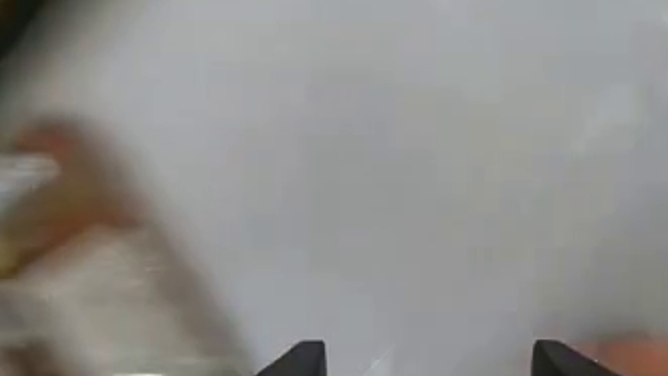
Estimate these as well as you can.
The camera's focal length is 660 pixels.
Input: Judging from the image, how far is point (517, 73) from point (321, 160) (inches)?
Output: 2.9
Input: Camera-to-point (537, 211) range (inches)?
Output: 8.7
Input: distance from camera to point (51, 170) (inches)?
Output: 9.0
Input: Depth of point (331, 11) from the viewer (inches)?
Output: 9.2
Input: depth from camera for point (517, 73)
(Unit: inches)
Output: 8.8
Input: I want to know how far point (214, 43) is from the camera. (Unit: inches)
Output: 9.4
Input: Can you tell how far point (321, 160) is from the camera (inches)?
Output: 9.2
